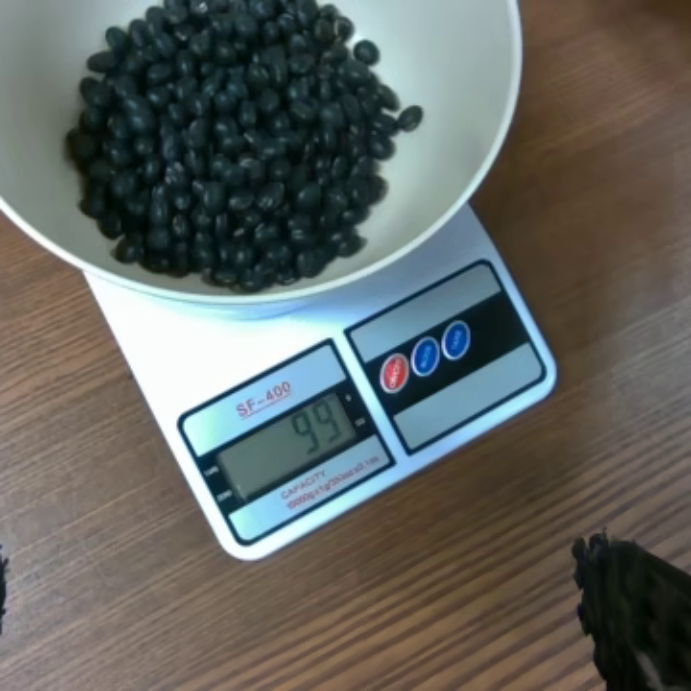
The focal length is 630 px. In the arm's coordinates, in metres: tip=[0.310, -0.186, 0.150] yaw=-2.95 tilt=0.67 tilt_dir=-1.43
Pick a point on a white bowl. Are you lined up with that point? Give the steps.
White bowl: pixel (12, 47)
Spot straight below the gripper: (289, 514)
Offset right in the picture ≈ -0.094 m
Offset up in the picture ≈ 0.150 m
Picture right, in the arm's axes = (cos(yaw), sin(yaw)) = (cos(-2.95), sin(-2.95)) = (-0.982, -0.190)
Picture up, in the arm's axes = (-sin(yaw), cos(yaw)) = (0.190, -0.982)
Move = offset right * picture right + offset up * picture up = -0.094 * (-0.982, -0.190) + 0.150 * (0.190, -0.982) = (0.121, -0.129) m
Goal = tip + move = (0.310, -0.186) + (0.121, -0.129) = (0.431, -0.315) m
Length of the move = sqrt(0.121^2 + (-0.129)^2) = 0.177 m
Lined up (within 0.02 m)? 0.177 >= 0.02, so no
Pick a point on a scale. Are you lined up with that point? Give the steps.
Scale: pixel (315, 400)
Spot straight below the gripper: (289, 514)
Offset right in the picture ≈ 0.009 m
Offset up in the picture ≈ 0.043 m
Picture right, in the arm's axes = (cos(yaw), sin(yaw)) = (cos(-2.95), sin(-2.95)) = (-0.982, -0.190)
Picture up, in the arm's axes = (-sin(yaw), cos(yaw)) = (0.190, -0.982)
Move = offset right * picture right + offset up * picture up = 0.009 * (-0.982, -0.190) + 0.043 * (0.190, -0.982) = (-0.001, -0.044) m
Goal = tip + move = (0.310, -0.186) + (-0.001, -0.044) = (0.309, -0.230) m
Length of the move = sqrt((-0.001)^2 + (-0.044)^2) = 0.044 m
Lined up (within 0.02 m)? 0.044 >= 0.02, so no
